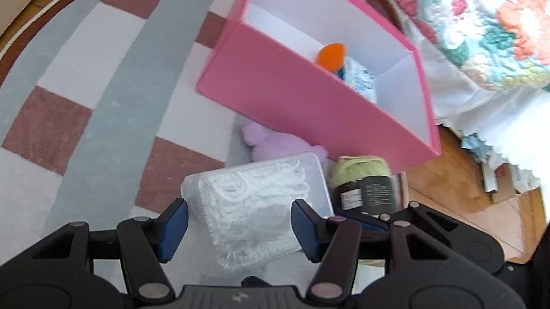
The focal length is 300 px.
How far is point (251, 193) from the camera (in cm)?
15.7
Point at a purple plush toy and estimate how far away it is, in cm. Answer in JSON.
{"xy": [275, 146], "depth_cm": 28.3}
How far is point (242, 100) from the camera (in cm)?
30.1
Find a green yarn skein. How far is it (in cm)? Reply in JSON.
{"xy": [362, 170], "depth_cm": 29.4}
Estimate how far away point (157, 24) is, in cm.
32.2
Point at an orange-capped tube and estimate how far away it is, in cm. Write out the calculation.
Position in the image: (330, 56)
Edges: (319, 51), (344, 61)
Apparent size = sqrt((344 - 319)^2 + (61 - 51)^2) = 27 px
Real size ≈ 3.9 cm
Depth = focal length * real size / apparent size = 300 * 3.9 / 27 = 43.3 cm
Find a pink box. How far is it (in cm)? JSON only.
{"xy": [295, 91], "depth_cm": 27.2}
